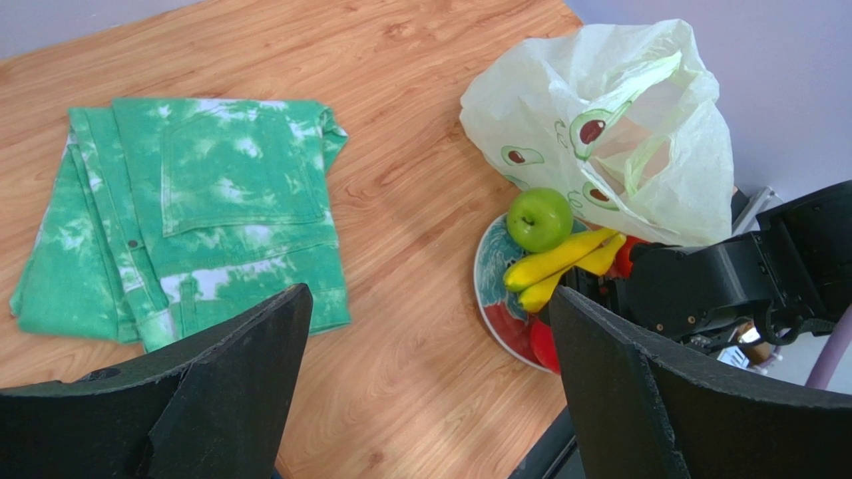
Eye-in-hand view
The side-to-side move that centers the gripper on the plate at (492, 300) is 0.07 m to the right.
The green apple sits 0.38 m from the gripper's fingertips.
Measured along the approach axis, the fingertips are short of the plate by 0.20 m.
